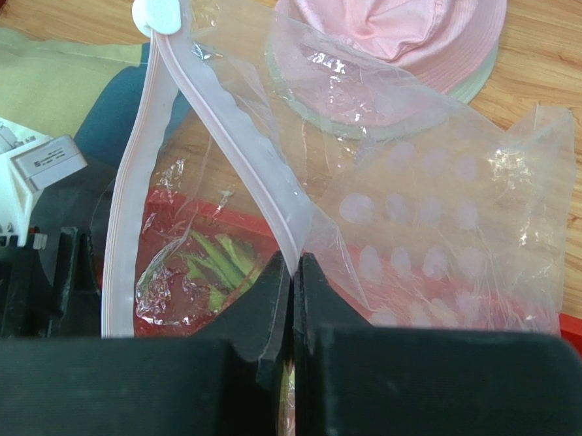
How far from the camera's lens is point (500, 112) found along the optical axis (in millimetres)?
469

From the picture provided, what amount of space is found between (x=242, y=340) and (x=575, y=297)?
460 mm

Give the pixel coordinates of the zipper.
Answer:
(228, 145)

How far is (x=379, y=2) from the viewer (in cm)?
38.4

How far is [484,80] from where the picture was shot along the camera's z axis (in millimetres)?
475

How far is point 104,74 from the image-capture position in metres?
0.363

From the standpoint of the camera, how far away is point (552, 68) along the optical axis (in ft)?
1.572

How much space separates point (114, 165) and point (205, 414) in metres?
0.383

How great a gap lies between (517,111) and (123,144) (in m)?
0.418

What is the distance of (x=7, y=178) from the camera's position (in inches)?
9.67

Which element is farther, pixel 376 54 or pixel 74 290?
pixel 376 54

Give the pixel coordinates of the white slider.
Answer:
[159,12]

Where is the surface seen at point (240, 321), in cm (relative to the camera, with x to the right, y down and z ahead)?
(-1.0, 2.1, 8.7)

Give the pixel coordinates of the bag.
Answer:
(429, 244)

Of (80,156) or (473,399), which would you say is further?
(80,156)

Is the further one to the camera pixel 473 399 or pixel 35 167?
pixel 35 167

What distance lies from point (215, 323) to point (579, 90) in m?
0.543

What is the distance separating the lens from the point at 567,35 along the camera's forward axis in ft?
1.601

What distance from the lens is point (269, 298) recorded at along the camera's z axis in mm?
100

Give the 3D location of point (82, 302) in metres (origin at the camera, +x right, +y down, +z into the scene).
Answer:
(-0.125, 0.051, 0.252)
